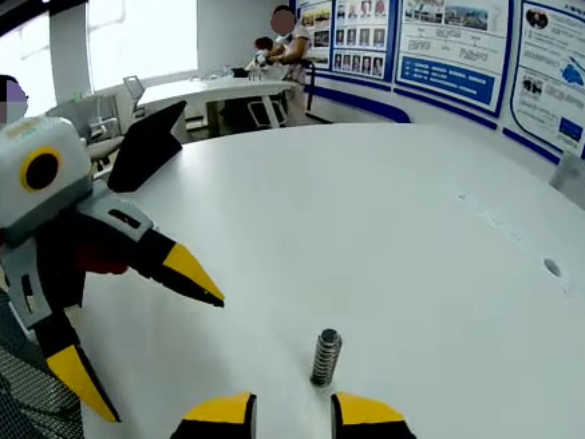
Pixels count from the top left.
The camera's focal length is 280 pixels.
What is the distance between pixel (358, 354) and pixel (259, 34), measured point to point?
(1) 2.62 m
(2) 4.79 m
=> 2
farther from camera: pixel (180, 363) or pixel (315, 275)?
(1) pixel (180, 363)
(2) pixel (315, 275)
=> 2
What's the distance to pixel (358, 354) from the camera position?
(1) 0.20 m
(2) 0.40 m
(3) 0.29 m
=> 1
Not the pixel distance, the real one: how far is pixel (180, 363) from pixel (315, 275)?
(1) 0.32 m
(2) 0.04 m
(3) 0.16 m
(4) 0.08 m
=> 3
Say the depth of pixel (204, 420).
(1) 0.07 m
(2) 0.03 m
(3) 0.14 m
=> 1
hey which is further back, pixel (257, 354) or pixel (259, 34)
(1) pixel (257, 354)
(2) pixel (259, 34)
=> 2
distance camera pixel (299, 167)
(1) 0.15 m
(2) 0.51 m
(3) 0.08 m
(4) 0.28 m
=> 2
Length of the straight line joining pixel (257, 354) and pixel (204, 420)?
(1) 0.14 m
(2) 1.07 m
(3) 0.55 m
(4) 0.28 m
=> 1
